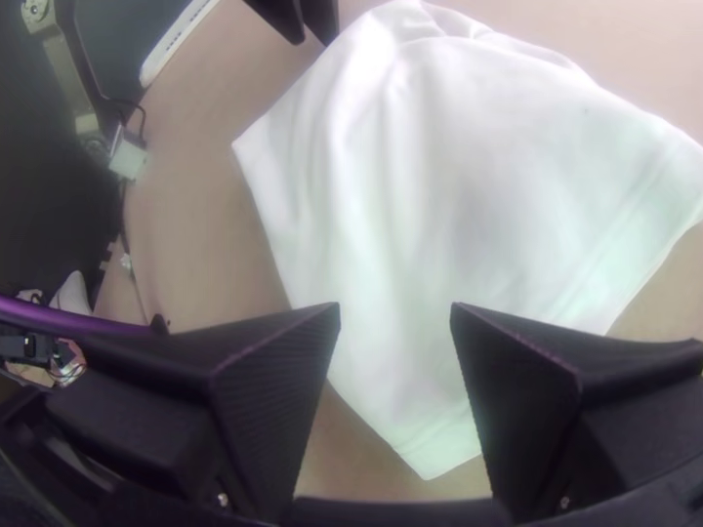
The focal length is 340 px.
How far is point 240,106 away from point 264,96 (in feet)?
0.13

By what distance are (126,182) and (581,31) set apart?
2.265 feet

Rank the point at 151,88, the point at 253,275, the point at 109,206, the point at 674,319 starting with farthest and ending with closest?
the point at 151,88 → the point at 109,206 → the point at 253,275 → the point at 674,319

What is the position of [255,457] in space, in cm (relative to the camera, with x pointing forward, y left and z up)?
(5.4, 1.9, -3.7)

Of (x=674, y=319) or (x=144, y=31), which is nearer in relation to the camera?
(x=674, y=319)

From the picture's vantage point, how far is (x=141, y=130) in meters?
0.54

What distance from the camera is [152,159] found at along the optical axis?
17.91 inches

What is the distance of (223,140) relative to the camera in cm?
34.3

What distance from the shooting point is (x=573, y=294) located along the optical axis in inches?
4.42

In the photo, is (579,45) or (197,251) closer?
(579,45)

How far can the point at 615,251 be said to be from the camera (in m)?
0.11

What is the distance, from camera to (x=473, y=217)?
0.13 metres

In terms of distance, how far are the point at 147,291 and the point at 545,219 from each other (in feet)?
1.41

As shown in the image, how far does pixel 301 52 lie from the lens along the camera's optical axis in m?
0.31

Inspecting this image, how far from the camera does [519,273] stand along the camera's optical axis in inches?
4.79

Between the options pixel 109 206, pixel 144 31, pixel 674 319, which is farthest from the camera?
pixel 144 31

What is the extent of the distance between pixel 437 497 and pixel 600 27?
1.140ft

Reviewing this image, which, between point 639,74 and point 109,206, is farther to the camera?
point 109,206

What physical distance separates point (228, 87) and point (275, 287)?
28.8cm

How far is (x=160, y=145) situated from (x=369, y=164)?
450 millimetres

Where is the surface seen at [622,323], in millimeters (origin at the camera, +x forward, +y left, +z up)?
(131, -139, -37)

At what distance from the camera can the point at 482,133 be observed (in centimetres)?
13.2

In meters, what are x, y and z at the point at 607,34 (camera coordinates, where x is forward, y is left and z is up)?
(0.147, -0.184, 0.165)
